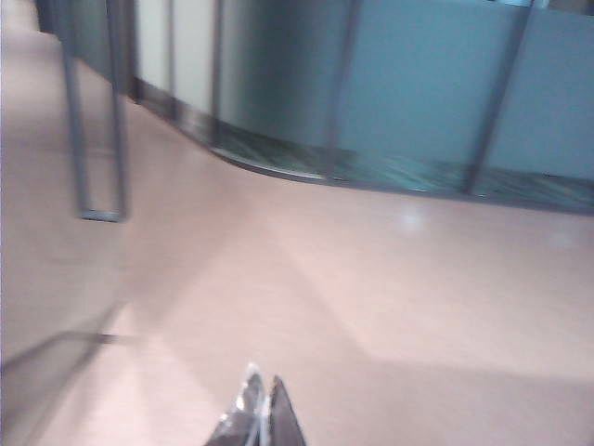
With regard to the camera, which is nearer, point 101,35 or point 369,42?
point 101,35

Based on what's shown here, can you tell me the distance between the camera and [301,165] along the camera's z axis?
2706mm

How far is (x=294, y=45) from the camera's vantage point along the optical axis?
2.372 meters

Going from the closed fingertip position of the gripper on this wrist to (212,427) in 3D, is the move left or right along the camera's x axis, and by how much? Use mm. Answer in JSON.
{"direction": "left", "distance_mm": 227}

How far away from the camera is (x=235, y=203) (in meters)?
2.247

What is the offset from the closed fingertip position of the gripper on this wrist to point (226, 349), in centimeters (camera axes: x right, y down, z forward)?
(-23.4, 35.4, 122.3)

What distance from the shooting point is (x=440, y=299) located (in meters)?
1.706

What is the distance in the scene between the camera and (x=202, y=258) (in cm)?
175.3

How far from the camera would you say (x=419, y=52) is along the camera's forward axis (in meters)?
2.301

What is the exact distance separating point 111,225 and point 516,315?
1.544m

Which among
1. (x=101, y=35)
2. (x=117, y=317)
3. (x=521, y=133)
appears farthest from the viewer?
(x=521, y=133)

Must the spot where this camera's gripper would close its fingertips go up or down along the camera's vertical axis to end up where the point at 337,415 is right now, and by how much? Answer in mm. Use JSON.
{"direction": "down", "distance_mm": 482}

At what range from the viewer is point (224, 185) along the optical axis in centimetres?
244.4

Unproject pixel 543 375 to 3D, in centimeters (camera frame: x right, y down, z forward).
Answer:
(78.6, 50.0, 139.5)

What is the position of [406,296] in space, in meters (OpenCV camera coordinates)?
(0.405, 0.291, 1.689)

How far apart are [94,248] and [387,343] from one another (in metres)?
0.987

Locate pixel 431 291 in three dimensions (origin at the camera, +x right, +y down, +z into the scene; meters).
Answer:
(0.524, 0.279, 1.753)

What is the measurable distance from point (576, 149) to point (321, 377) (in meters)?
2.213

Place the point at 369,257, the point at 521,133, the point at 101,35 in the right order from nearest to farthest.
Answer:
the point at 101,35, the point at 369,257, the point at 521,133

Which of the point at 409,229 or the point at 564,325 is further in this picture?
the point at 409,229

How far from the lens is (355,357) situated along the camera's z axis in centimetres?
135.7

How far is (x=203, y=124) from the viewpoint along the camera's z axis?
116.15 inches

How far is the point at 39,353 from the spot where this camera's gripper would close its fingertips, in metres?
1.150

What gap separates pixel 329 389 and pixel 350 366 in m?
0.119

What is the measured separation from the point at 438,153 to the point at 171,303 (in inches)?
72.02

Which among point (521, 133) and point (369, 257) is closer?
point (369, 257)

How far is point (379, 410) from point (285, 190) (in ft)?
5.056
